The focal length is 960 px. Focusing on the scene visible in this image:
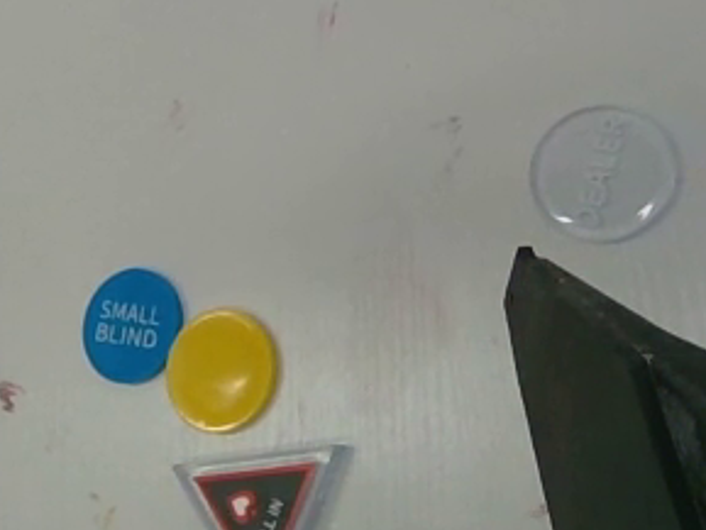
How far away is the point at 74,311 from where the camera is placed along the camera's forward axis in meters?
0.436

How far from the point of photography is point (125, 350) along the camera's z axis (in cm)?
41.5

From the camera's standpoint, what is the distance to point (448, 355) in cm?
36.2

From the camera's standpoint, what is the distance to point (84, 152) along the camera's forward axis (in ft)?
1.483

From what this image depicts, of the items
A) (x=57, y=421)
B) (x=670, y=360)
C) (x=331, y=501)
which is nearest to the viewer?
(x=670, y=360)

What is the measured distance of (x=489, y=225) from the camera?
0.365 meters

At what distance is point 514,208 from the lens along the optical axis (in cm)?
36.2

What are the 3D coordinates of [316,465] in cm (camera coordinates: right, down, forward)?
(-1.4, 7.4, 36.7)

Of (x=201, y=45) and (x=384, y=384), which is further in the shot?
(x=201, y=45)

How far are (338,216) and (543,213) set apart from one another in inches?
3.26

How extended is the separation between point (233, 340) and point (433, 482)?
9.9 cm

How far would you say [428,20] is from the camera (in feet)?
1.284

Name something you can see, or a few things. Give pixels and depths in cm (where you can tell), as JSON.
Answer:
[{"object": "blue disc", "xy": [130, 326], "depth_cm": 41.7}, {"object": "yellow disc", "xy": [225, 370], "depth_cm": 39.4}, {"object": "clear disc", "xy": [607, 172]}, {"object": "dark triangular token", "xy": [260, 499], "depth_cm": 37.3}]

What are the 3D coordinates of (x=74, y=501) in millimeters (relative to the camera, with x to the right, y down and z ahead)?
(-120, 101, 416)

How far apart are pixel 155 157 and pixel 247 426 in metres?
0.131

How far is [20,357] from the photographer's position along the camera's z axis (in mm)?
443

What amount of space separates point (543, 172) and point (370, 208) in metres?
0.070

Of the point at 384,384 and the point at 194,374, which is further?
the point at 194,374
